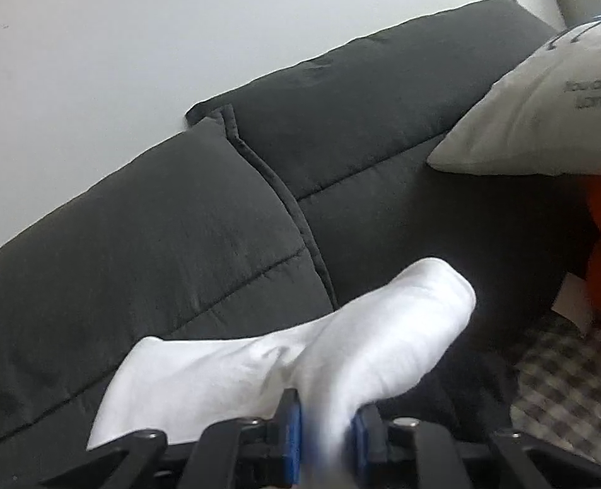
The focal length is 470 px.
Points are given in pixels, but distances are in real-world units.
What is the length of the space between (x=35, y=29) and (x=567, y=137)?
2.378 feet

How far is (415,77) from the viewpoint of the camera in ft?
1.949

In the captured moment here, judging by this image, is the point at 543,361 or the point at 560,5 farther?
the point at 560,5

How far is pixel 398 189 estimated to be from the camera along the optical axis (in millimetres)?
553

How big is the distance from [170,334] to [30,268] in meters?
0.202

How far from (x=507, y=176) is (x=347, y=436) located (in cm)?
50.9

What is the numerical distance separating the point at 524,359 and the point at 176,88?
0.623m

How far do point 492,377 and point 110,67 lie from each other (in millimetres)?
657

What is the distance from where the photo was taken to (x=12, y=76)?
586 millimetres

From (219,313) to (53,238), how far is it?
0.232 m

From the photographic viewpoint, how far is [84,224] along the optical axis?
0.516 m

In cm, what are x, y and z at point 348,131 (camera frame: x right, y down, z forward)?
(5.9, -14.2, 57.4)

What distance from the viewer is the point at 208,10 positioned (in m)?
0.683

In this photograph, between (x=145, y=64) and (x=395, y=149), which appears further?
(x=145, y=64)

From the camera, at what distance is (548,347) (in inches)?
19.88

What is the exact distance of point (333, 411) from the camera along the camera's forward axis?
4.75 inches

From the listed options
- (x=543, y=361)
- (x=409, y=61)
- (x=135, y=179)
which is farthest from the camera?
(x=409, y=61)

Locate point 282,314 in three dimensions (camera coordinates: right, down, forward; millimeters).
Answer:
(-19, 73, 487)

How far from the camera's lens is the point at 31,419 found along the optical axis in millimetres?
446

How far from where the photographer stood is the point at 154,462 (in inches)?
3.08

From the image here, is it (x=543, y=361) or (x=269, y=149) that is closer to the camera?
(x=543, y=361)

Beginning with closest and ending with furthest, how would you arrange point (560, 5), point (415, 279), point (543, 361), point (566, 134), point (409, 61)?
point (415, 279), point (566, 134), point (543, 361), point (409, 61), point (560, 5)

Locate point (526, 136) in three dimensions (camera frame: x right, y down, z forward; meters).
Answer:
(0.219, -0.110, 0.413)
